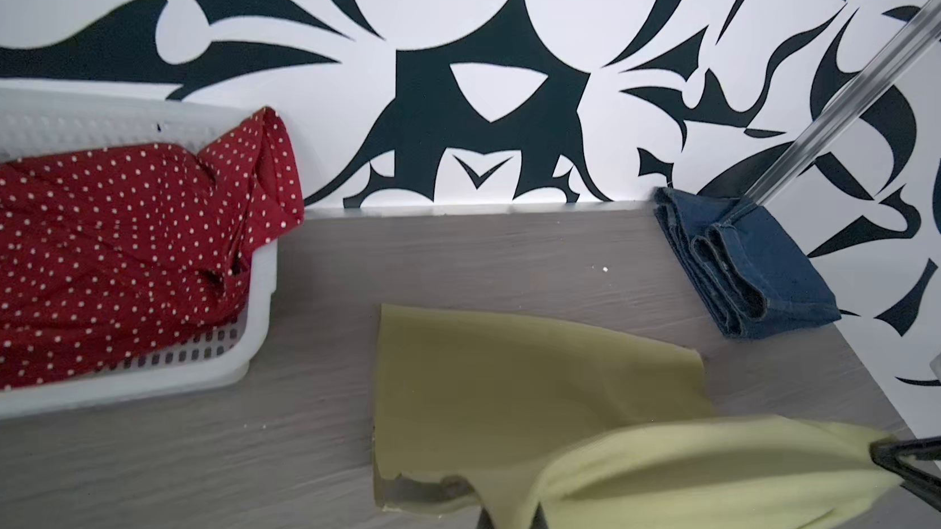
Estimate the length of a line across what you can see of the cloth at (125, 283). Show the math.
Real span ~ 18.0 cm
Edges: (107, 149), (135, 356)
Apparent span = sqrt((135 - 107)**2 + (356 - 149)**2) = 209 px
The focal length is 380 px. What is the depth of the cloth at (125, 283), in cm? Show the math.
Distance = focal length * real span / apparent span = 380 * 18.0 / 209 = 32.7 cm
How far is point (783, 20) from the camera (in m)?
0.485
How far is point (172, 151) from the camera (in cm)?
35.1
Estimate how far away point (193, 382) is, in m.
0.249
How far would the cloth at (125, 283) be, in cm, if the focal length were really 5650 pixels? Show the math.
Distance = focal length * real span / apparent span = 5650 * 18.0 / 209 = 486.6 cm
